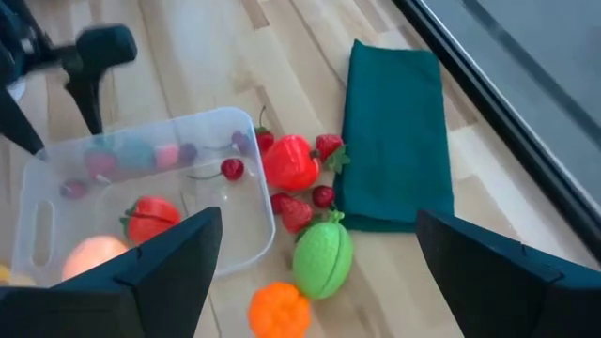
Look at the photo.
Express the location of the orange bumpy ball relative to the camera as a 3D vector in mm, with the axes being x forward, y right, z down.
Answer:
(249, -16, 116)
